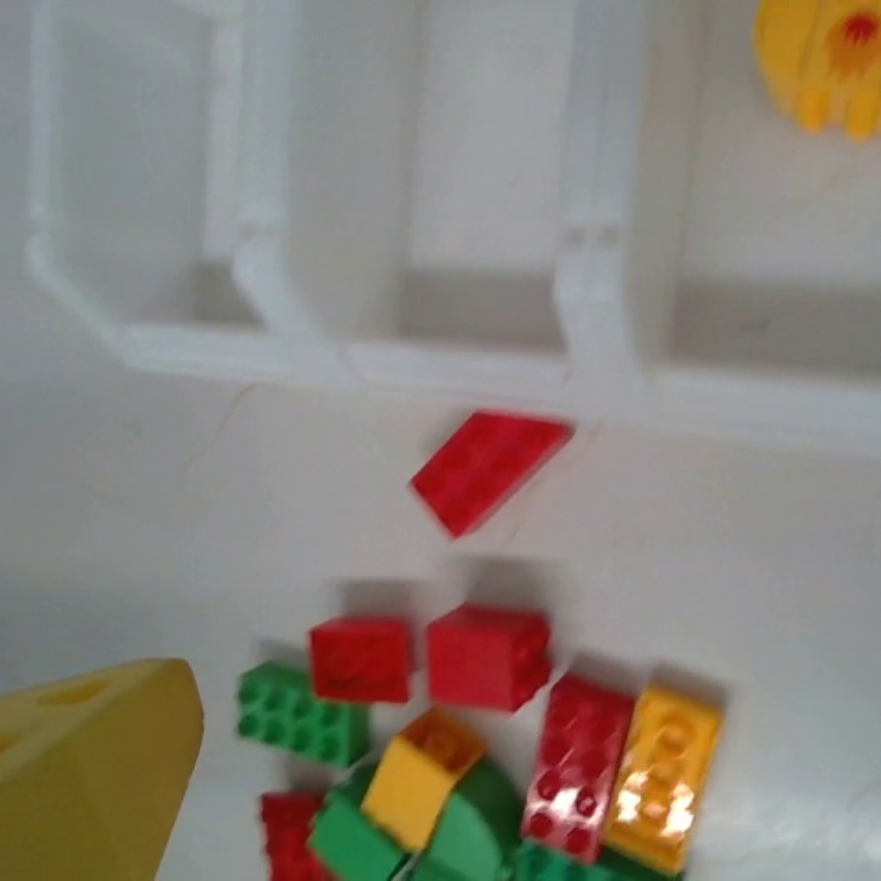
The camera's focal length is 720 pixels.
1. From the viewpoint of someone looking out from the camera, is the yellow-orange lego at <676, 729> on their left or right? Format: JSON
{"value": "right"}
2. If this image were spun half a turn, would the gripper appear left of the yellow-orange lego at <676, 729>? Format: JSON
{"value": "no"}
